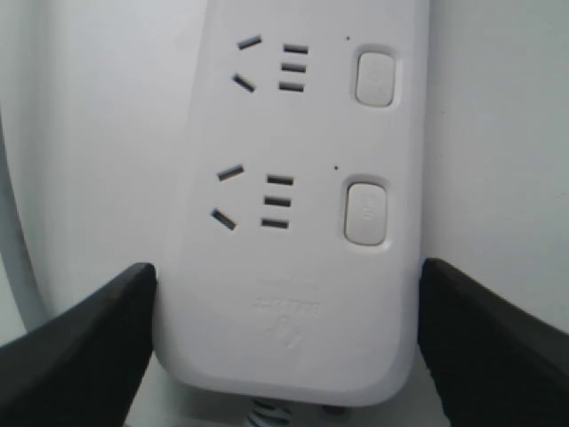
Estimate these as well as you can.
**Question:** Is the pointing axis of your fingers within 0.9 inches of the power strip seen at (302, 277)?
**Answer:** Yes.

